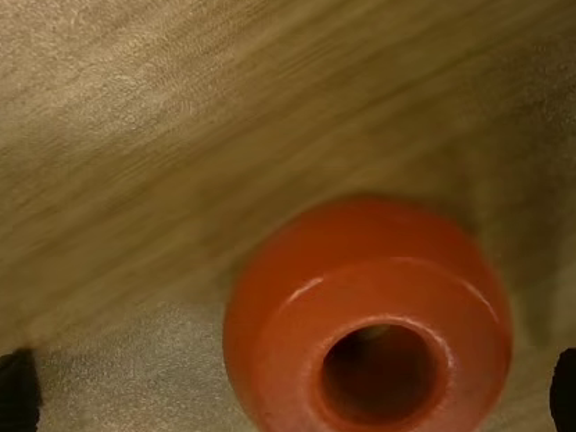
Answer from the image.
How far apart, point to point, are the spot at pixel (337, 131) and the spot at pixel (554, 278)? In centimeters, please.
The distance is about 4.8 centimeters.
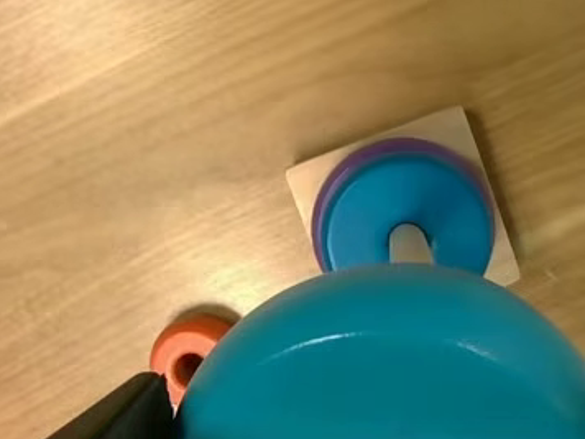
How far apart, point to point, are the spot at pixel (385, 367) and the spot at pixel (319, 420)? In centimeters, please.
The distance is about 1.1 centimeters.
